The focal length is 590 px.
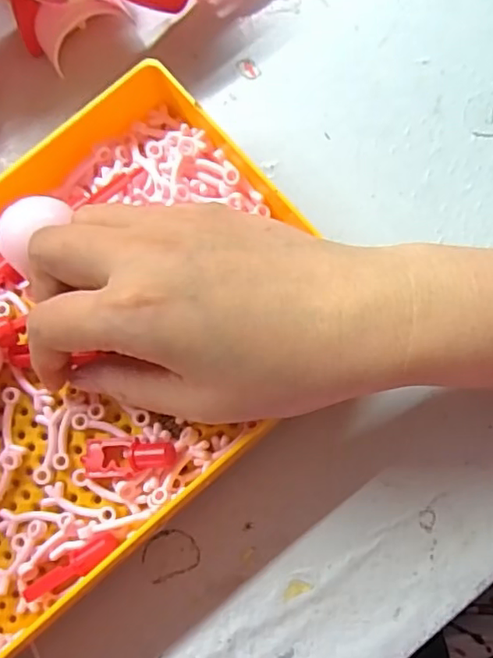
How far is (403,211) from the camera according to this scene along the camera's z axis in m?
0.276

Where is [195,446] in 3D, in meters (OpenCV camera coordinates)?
(-0.020, 0.049, 0.242)

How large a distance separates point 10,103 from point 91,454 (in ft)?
0.586

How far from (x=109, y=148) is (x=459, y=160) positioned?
0.520 ft

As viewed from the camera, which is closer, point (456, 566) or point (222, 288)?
point (222, 288)

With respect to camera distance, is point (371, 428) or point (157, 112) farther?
point (157, 112)

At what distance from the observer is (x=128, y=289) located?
0.191 m

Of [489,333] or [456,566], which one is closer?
[489,333]

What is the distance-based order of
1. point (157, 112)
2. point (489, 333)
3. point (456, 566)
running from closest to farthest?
point (489, 333), point (456, 566), point (157, 112)

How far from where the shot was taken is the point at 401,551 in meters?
0.240

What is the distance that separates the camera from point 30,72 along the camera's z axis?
12.39 inches

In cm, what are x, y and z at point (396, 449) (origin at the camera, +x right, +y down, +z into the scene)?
(6.7, 5.4, 25.0)

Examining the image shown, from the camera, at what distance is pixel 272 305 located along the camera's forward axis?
0.189 m

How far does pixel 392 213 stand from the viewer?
27.6 cm

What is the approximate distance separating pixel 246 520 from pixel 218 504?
14 mm

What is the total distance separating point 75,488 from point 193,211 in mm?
125

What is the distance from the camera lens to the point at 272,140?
11.50 inches

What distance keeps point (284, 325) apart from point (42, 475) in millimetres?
131

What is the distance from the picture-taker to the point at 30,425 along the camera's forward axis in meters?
0.262

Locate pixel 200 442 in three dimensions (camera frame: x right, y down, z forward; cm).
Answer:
(-1.8, 4.8, 24.4)

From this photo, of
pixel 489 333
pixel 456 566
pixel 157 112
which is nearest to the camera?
pixel 489 333

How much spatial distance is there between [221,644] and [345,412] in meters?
0.112

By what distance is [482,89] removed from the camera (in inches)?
11.19
